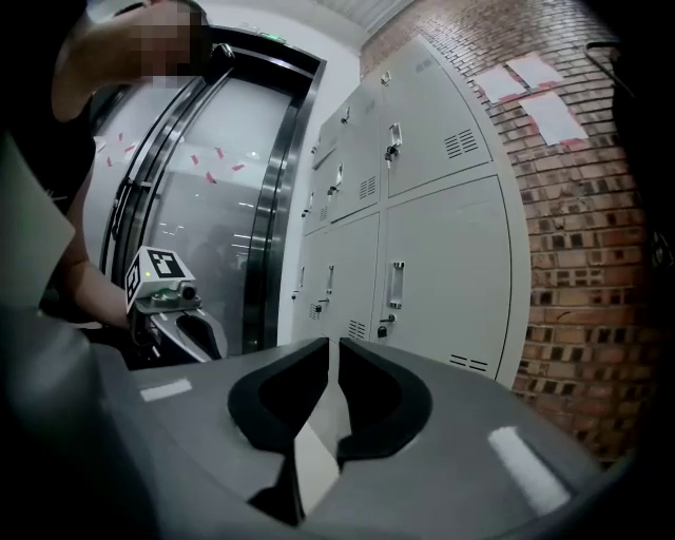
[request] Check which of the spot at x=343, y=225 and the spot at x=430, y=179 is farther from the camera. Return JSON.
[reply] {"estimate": "spot at x=343, y=225"}
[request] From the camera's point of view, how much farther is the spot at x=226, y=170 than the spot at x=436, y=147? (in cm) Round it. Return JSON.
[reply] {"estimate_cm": 56}
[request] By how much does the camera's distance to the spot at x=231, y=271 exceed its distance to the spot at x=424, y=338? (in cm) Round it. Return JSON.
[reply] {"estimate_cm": 59}
